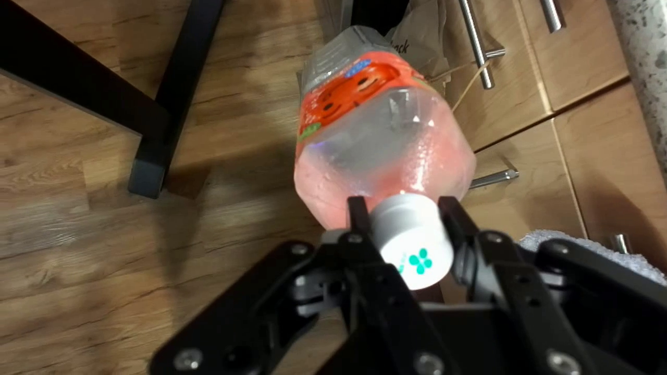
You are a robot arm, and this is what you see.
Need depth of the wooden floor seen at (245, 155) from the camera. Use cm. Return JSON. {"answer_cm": 104}
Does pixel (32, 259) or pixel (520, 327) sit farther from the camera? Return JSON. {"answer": "pixel (32, 259)"}
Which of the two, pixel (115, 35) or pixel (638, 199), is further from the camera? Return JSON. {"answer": "pixel (115, 35)"}
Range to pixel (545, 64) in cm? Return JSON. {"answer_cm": 36}
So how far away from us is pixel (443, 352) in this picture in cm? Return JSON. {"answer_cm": 7}
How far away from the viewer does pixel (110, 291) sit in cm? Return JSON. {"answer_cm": 99}
